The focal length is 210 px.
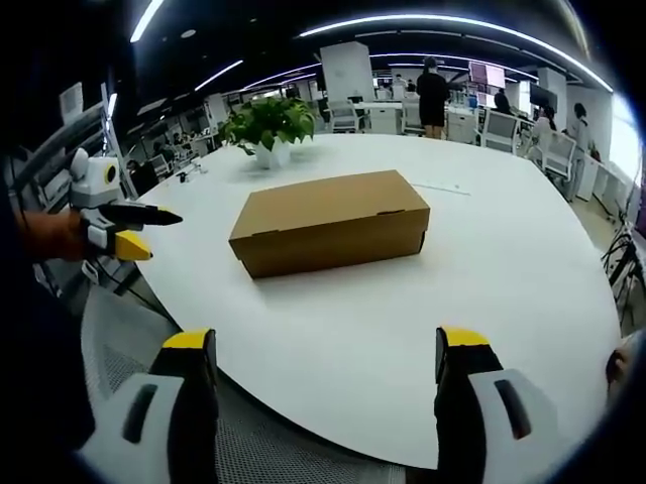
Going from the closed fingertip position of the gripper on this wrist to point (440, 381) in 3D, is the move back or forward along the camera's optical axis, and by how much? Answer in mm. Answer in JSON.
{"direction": "back", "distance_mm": 61}

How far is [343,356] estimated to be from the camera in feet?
0.739

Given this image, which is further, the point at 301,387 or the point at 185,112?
the point at 185,112

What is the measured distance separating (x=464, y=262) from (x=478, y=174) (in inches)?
17.49

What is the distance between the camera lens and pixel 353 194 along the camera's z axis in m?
0.338

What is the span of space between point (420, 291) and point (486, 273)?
0.126 meters

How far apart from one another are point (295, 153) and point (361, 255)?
771 millimetres

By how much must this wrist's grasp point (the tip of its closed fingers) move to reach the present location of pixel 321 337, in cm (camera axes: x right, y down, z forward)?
(-1.4, 7.0, 12.3)

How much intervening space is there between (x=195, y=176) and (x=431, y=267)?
126.3 cm

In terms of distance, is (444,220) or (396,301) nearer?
(396,301)

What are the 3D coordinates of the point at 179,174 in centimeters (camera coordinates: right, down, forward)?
(-104.6, -46.2, 123.6)

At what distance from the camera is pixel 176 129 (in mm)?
4861

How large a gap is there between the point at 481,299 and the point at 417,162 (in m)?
0.554

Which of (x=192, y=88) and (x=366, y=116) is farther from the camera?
(x=192, y=88)

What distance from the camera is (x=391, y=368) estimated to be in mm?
201

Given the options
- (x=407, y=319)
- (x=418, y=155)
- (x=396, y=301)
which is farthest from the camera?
(x=418, y=155)

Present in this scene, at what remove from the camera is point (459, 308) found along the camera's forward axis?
0.238 metres

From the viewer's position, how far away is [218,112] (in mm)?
5289

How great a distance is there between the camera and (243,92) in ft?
16.834

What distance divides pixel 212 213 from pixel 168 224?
0.345 m

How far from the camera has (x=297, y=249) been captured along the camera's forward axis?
312 mm

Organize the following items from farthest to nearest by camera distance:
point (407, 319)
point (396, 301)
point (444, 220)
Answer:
point (444, 220) → point (396, 301) → point (407, 319)

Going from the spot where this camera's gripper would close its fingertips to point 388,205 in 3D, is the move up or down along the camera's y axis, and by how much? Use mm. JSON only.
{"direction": "up", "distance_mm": 104}

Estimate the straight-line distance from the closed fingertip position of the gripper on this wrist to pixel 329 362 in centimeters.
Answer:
13.1

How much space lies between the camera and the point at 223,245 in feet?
1.465

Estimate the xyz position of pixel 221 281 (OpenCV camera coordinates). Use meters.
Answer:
(-0.189, 0.080, 0.357)

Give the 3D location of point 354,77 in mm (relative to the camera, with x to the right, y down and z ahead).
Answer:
(829, -4302, 4427)
